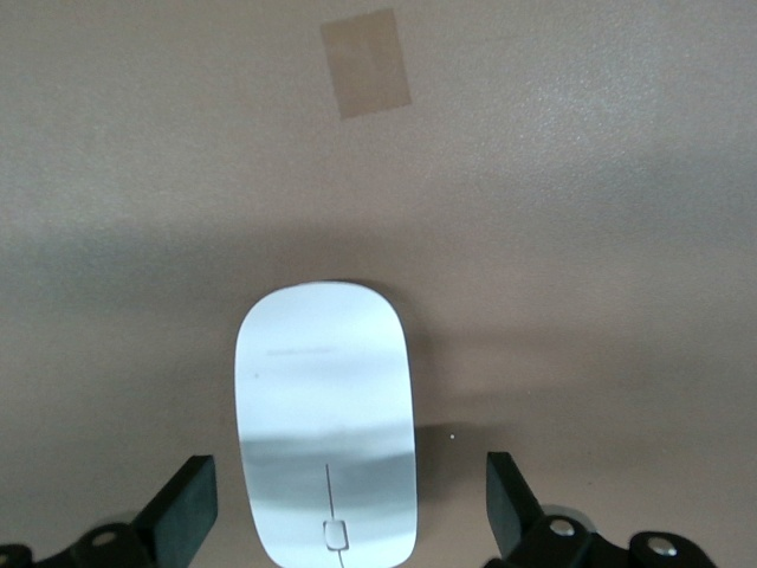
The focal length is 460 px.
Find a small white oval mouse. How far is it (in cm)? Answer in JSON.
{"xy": [322, 373], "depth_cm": 15.7}
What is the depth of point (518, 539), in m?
0.112
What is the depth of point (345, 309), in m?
0.154
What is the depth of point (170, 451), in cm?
17.2
